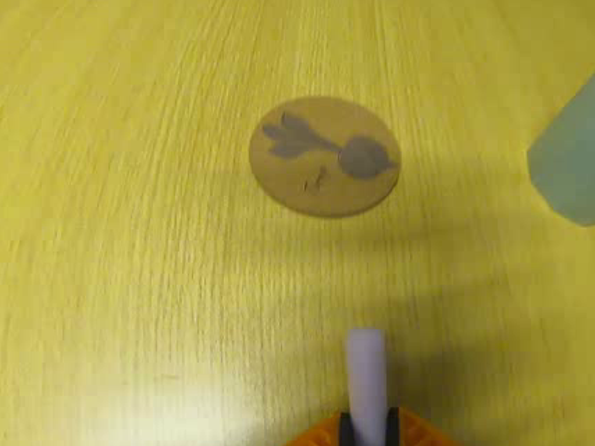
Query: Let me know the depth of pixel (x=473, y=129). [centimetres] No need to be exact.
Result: 24 cm
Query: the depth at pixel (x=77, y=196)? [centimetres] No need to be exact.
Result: 21 cm
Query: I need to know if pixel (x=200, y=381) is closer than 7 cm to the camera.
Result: no
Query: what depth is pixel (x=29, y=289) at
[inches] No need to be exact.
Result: 7 in
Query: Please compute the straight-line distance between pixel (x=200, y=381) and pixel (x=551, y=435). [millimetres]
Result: 161 mm
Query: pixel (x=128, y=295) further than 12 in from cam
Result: no
